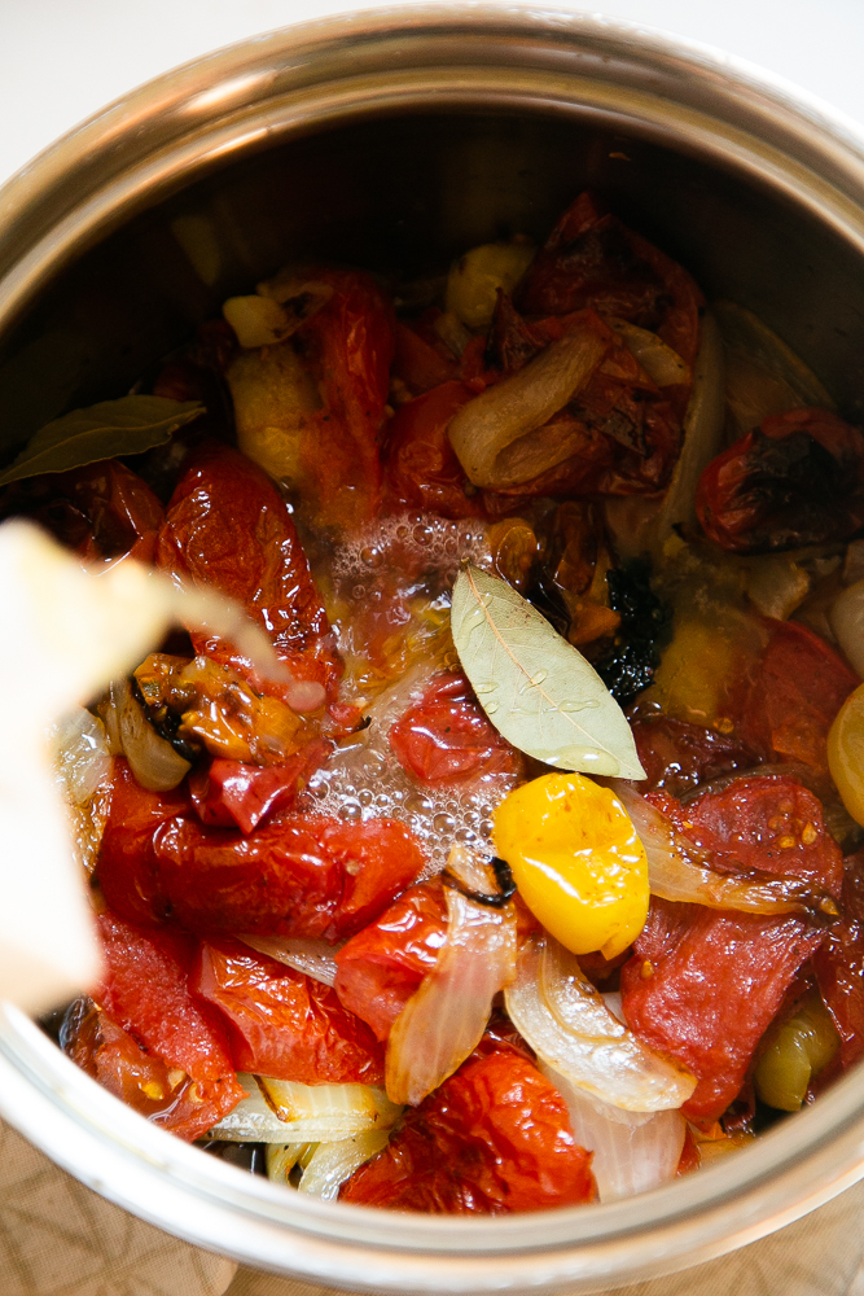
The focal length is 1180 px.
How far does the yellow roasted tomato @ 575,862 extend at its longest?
0.046 metres
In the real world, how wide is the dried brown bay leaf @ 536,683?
0.029 metres
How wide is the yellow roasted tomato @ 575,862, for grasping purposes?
0.031 metres
